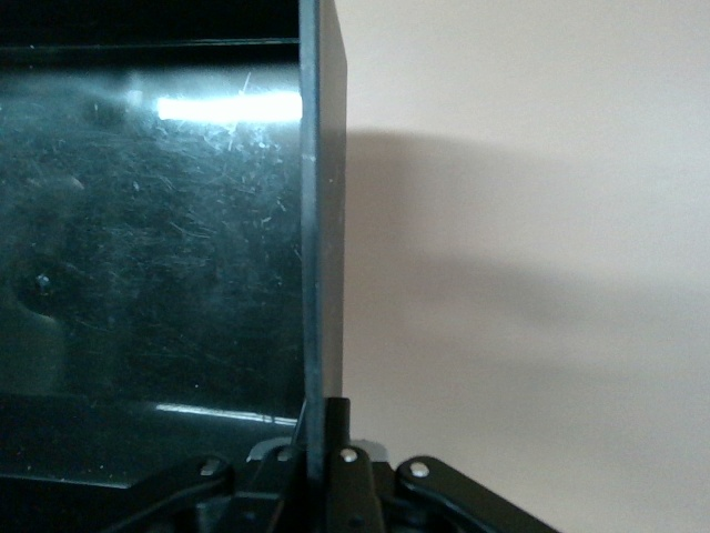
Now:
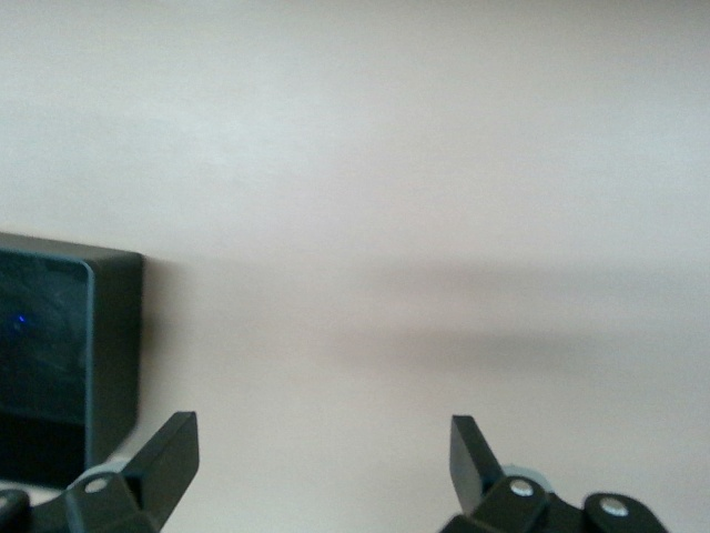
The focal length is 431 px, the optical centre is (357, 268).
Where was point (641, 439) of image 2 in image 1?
out of view
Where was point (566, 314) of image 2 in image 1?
[684, 325]
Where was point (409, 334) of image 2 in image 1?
[434, 326]
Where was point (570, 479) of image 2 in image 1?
out of view
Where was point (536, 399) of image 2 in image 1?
[612, 445]
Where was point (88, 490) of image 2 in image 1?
on the gripper
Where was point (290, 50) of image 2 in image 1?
out of view
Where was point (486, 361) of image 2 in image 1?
[545, 380]
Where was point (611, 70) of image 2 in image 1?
out of view
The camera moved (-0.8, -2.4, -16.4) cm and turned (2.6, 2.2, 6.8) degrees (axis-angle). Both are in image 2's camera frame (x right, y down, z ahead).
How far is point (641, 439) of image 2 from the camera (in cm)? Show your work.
Match in image 1: out of view, so can't triangulate
Depth ≈ 48.7 cm
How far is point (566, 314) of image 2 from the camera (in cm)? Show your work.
Match in image 1: (684, 325)
Lens distortion: small
With the camera's turn undone = (684, 325) rotated by (-2.6, -2.2, -6.8) degrees = (666, 306)
Disparity in x = 666 − 566 = 100 px
Pixels from centre = 666 − 357 = 309 px
Depth = (focal length × move right − pixels from centre × move ahead) ÷ disparity = (431 × (-0.8) − 309 × (-16.4)) ÷ 100 = (-344.8 − (-5067.6)) ÷ 100 = 4722.8 ÷ 100 = 47.2 cm
